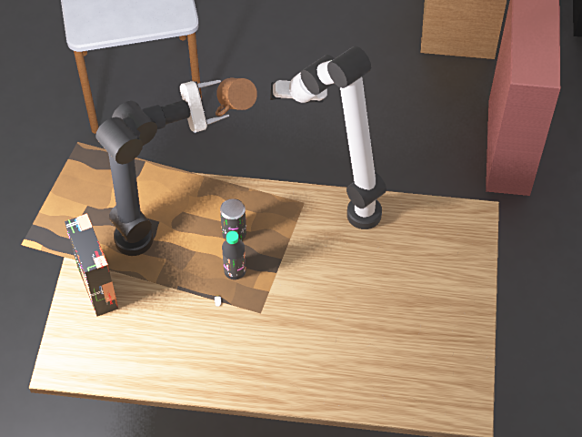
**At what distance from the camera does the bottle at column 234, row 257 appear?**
Relative to the camera, the bottle at column 234, row 257 sits at a depth of 304 cm.

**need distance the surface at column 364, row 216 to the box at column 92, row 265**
The segment joining the surface at column 364, row 216 and the box at column 92, row 265 has a length of 76 cm.

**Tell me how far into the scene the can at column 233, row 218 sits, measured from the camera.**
The image puts the can at column 233, row 218 at a depth of 309 cm.

